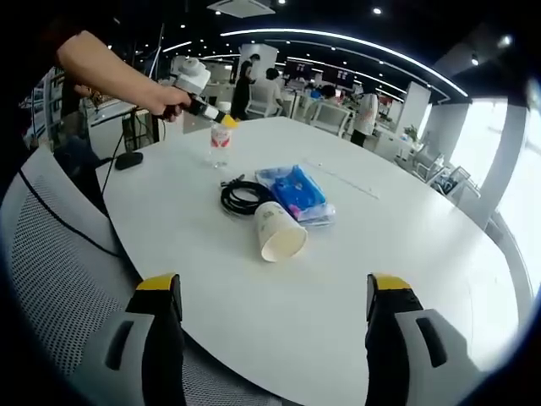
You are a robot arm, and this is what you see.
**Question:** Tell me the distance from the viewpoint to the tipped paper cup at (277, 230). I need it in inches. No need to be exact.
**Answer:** 10

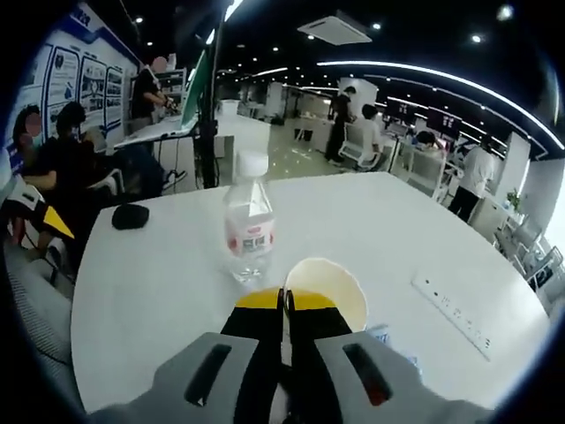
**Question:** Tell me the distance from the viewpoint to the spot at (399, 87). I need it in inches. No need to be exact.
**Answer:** 143

